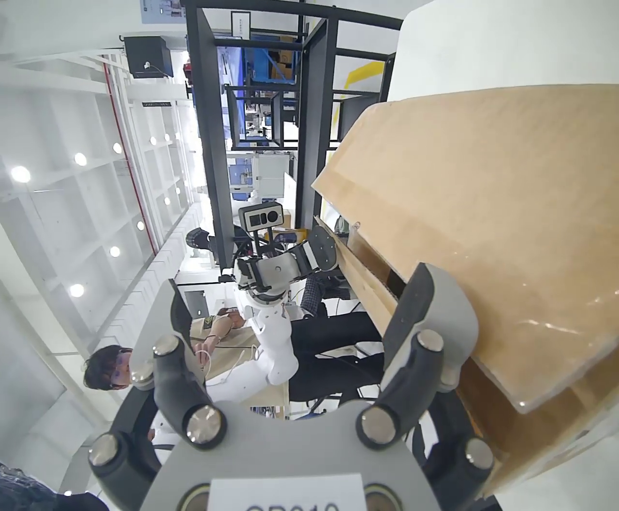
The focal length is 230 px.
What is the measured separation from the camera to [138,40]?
2.867 meters

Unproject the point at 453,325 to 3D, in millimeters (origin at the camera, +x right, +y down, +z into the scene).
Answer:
(49, 25, 74)

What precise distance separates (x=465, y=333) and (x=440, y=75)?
464 millimetres

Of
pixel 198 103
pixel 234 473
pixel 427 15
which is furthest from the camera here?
pixel 198 103

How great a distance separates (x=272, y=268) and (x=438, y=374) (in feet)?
0.902

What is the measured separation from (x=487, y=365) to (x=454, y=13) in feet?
1.637

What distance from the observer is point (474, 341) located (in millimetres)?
72

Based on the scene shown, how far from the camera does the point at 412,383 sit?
6.4 centimetres

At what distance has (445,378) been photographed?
0.073 meters

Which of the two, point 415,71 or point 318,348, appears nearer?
point 415,71

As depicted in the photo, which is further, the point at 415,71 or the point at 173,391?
the point at 415,71

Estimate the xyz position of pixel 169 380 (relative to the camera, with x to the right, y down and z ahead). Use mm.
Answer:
(-39, 37, 65)

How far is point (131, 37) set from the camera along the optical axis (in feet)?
9.293

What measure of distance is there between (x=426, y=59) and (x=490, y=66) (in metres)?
0.153

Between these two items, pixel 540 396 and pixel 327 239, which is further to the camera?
pixel 327 239

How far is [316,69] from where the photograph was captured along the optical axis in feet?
2.216

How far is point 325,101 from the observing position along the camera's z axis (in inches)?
24.04

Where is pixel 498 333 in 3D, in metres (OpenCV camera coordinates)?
(0.067, 0.029, 0.077)

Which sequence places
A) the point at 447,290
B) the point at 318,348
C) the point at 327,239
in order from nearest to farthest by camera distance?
the point at 447,290 → the point at 327,239 → the point at 318,348

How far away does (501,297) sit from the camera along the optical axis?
0.080m

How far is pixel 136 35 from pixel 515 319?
15.153 ft

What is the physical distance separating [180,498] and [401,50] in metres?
0.661

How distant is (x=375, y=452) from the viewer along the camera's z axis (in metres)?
0.052
